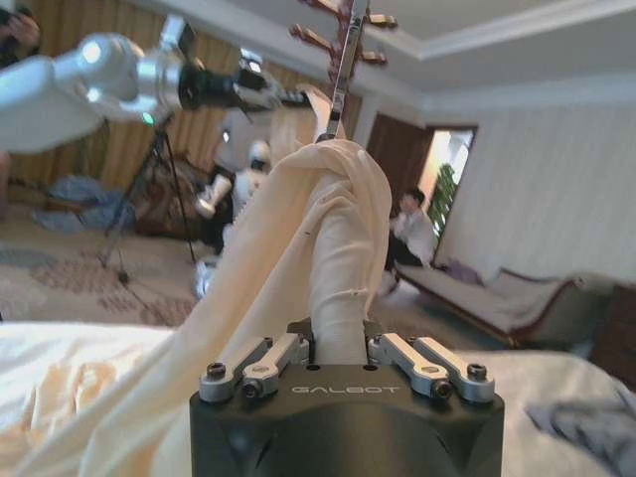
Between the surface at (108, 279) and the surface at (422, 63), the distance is three hundred fifty-six centimetres.
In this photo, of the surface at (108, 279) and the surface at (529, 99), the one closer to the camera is the surface at (108, 279).
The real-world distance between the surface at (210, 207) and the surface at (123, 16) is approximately two hundred seventy-two centimetres.
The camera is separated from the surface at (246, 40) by four hundred five centimetres.
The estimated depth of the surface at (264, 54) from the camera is four hundred thirty-seven centimetres.
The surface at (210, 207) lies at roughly two hundred fifty-two centimetres from the camera.
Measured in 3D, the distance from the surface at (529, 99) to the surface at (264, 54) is two hundred eighty-four centimetres.
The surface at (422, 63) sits four hundred centimetres from the camera.
